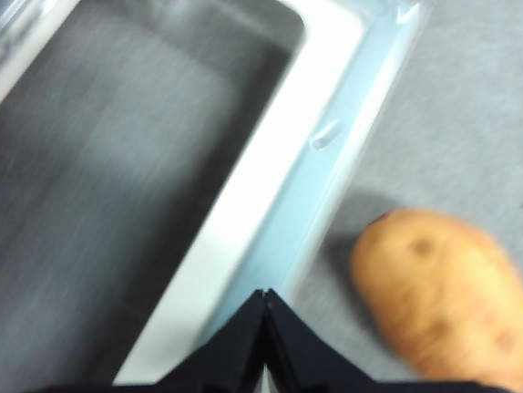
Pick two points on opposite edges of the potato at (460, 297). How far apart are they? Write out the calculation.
True span ≈ 6.9 cm
Endpoints: (389, 346), (513, 263)
Apparent span = √((513 − 389)² + (346 − 263)²) = 149 px
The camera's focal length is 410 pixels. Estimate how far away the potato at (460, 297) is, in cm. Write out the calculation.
Depth = focal length × true span / apparent span = 410 × 6.9 / 149 = 19.0 cm
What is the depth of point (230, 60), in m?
0.216
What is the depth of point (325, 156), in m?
0.176
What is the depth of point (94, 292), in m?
0.186
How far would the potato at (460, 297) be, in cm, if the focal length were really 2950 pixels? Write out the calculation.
Depth = focal length × true span / apparent span = 2950 × 6.9 / 149 = 136.6 cm
